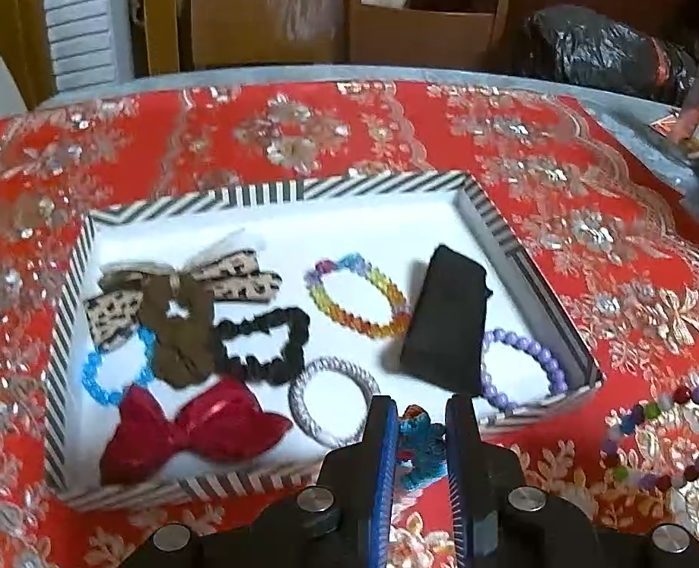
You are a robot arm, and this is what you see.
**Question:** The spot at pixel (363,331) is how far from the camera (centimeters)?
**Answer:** 31.3

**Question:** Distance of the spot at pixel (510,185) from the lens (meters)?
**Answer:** 0.453

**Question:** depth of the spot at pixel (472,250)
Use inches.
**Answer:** 14.8

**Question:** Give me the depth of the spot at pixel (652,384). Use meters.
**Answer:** 0.292

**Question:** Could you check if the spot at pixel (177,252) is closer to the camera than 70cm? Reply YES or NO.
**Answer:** YES.

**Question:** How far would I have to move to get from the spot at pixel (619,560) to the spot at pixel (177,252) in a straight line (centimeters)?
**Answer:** 35.5

